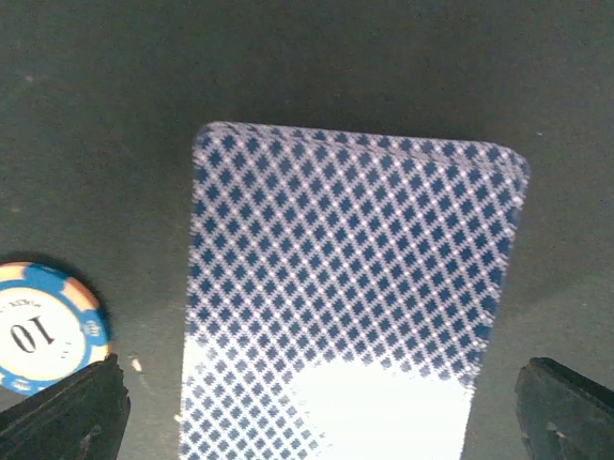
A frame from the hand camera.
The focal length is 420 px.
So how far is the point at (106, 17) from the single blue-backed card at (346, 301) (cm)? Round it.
~8cm
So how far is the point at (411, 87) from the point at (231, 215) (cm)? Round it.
~5cm
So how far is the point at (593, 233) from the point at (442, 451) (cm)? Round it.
~6cm
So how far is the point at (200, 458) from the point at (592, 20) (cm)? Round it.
~13cm
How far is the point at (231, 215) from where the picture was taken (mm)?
~85mm
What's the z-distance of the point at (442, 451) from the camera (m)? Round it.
~0.10m
